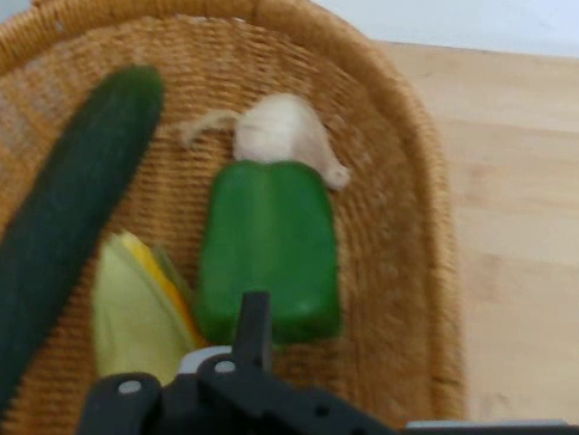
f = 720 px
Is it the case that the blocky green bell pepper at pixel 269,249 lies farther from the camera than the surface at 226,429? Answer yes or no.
Yes.

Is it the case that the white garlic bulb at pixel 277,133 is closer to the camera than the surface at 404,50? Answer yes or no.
Yes.

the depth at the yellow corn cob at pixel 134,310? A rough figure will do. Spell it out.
Three hundred two millimetres.

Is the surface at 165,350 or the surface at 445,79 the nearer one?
The surface at 165,350.

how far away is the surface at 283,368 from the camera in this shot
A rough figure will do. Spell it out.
Three hundred thirty-six millimetres.

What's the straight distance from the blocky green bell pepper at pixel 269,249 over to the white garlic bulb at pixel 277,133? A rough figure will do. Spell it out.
Sixty-one millimetres.

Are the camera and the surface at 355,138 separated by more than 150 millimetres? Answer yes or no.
Yes.

